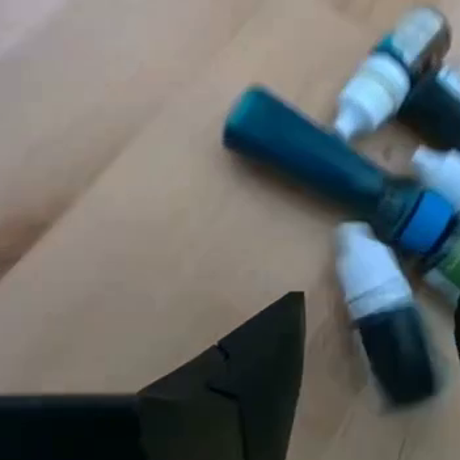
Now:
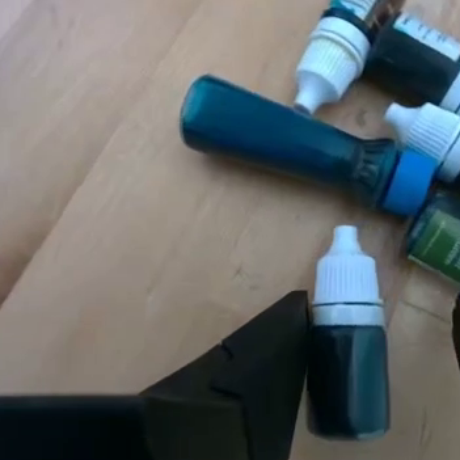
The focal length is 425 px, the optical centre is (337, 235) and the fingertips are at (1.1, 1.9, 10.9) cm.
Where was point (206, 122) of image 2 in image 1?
[249, 129]
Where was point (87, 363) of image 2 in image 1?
[89, 340]
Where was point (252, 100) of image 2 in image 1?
[297, 118]
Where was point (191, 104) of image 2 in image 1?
[239, 110]
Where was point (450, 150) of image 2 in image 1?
out of view
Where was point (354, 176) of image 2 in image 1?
[379, 207]
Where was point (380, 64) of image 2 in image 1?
[415, 107]
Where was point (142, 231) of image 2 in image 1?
[165, 219]
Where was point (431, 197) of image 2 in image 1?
[447, 237]
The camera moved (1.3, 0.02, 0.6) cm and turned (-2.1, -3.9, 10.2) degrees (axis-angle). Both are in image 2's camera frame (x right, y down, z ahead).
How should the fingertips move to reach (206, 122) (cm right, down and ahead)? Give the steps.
Same point in image 1: (249, 129)
Lens distortion: small
Corrected for the turn = (249, 129) rotated by (2.1, 3.9, -10.2) degrees = (259, 129)
Disparity in x = 259 - 206 = 53 px
Pixels from centre = 259 - 337 = -78 px
Depth = (focal length * move right - pixels from centre * move ahead) / disparity = (425 * 1.3 - (-78) * 0.6) / 53 = (552.5 - (-46.8)) / 53 = 599.3 / 53 = 11.3 cm
Right of the camera = (x - centre x) * depth / focal length = (206 - 337) * 11.3 / 425 = -3.5 cm
Down from the camera = (y - centre y) * depth / focal length = (122 - 235) * 11.3 / 425 = -3.0 cm
Offset = (right, down, depth) - fingertips = (-3.5, -3.0, 11.3) - (1.1, 1.9, 10.9) = (-4.6, -4.9, 0.4) cm
Between the fingers? no
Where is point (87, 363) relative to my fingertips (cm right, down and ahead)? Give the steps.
Same point in image 1: (89, 340)
Lens distortion: small
Corrected for the turn = (89, 340) rotated by (2.1, 3.9, -10.2) degrees = (148, 358)
Disparity in x = 148 - 87 = 61 px
Pixels from centre = 148 - 337 = -189 px
Depth = (focal length * move right - pixels from centre * move ahead) / disparity = (425 * 1.3 - (-189) * 0.6) / 61 = (552.5 - (-113.4)) / 61 = 665.9 / 61 = 10.9 cm
Right of the camera = (x - centre x) * depth / focal length = (87 - 337) * 10.9 / 425 = -6.4 cm
Down from the camera = (y - centre y) * depth / focal length = (363 - 235) * 10.9 / 425 = 3.3 cm
Offset = (right, down, depth) - fingertips = (-6.4, 3.3, 10.9) - (1.1, 1.9, 10.9) = (-7.5, 1.4, 0.0) cm
Between the fingers? no
